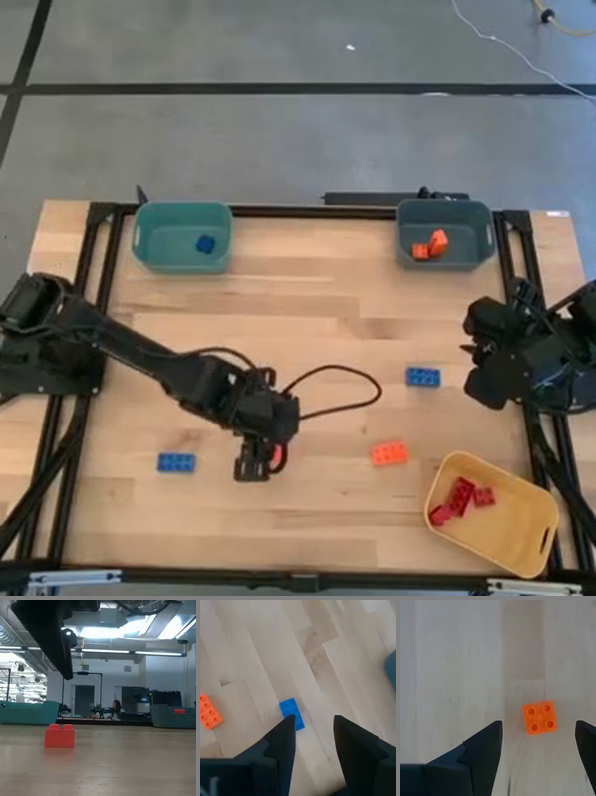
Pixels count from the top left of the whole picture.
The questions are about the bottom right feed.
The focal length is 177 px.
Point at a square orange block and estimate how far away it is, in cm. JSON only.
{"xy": [540, 717], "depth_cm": 17.8}
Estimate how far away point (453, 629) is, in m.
0.196
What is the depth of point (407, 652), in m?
0.191
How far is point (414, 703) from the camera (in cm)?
18.9
